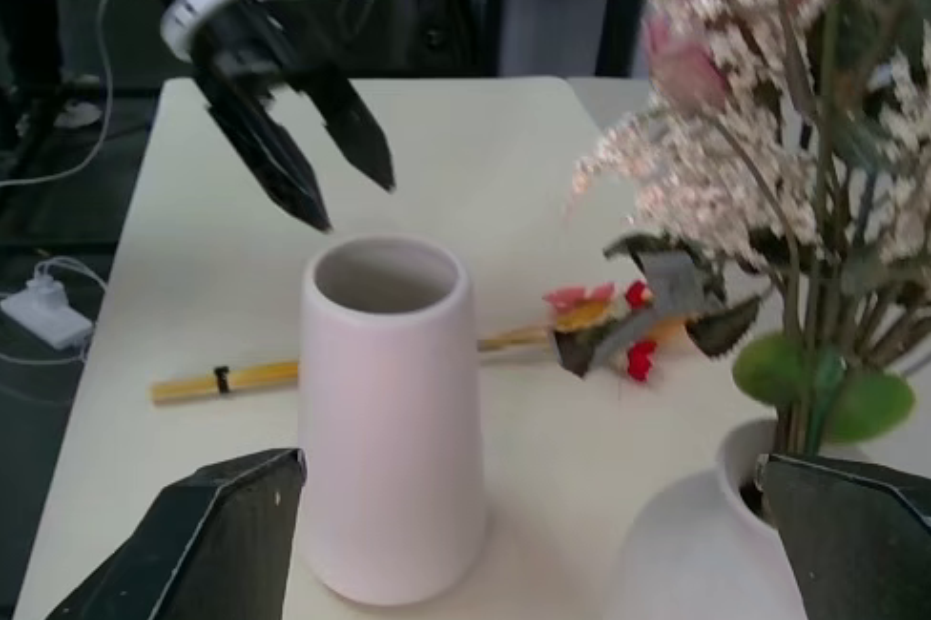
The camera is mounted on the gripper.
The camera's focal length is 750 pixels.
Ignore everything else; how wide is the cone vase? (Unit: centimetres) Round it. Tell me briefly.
Just about 6 cm.
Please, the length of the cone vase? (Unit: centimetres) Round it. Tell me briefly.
15 cm or so.
